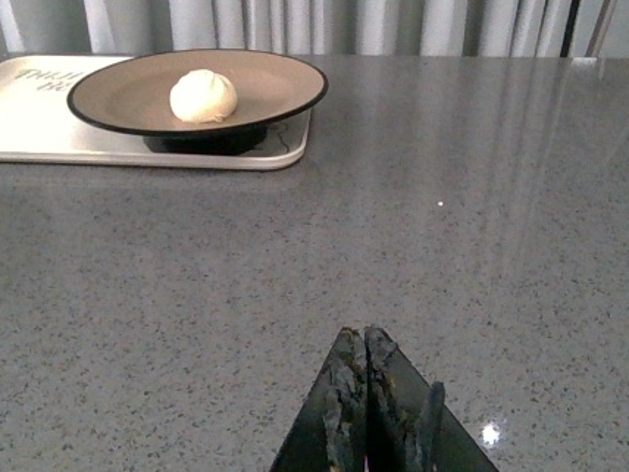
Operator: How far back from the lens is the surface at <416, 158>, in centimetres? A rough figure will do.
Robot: Depth: 51cm.
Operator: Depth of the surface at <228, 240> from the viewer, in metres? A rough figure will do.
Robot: It's about 0.40m away.
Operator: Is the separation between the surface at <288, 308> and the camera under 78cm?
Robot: yep
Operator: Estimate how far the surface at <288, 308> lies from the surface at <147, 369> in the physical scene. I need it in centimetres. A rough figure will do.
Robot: My estimate is 9cm.
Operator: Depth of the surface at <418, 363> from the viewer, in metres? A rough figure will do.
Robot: Depth: 0.30m.
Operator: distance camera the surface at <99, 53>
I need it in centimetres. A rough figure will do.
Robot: 77cm from the camera.
